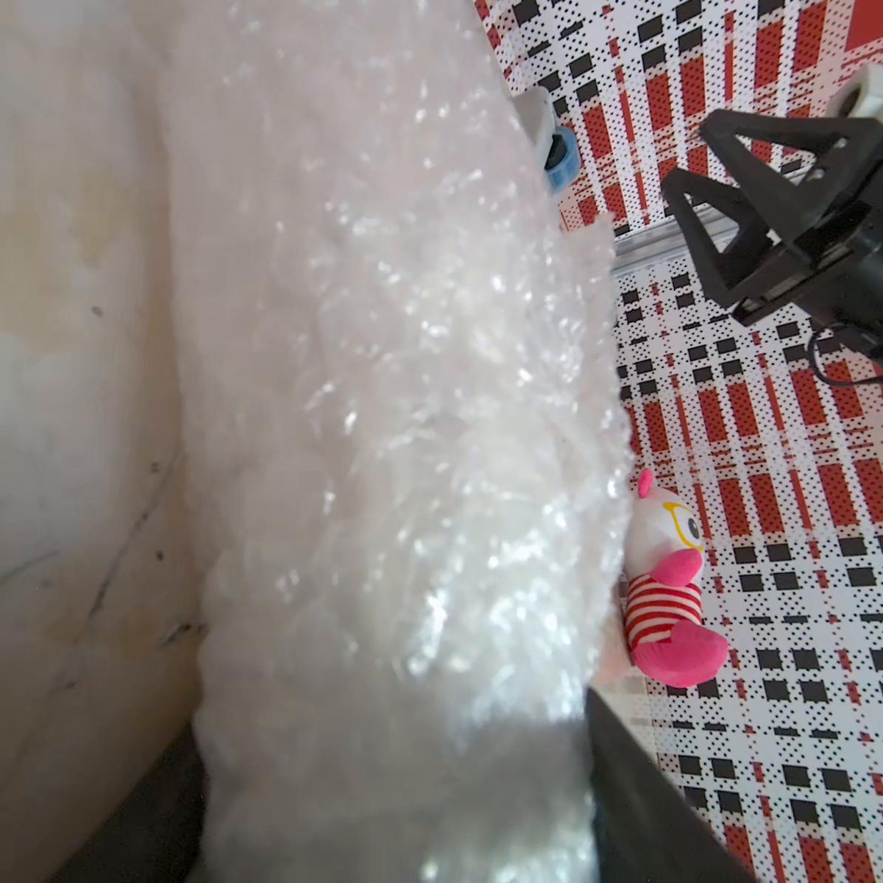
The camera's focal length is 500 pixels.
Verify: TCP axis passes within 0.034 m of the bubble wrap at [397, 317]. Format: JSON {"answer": false}
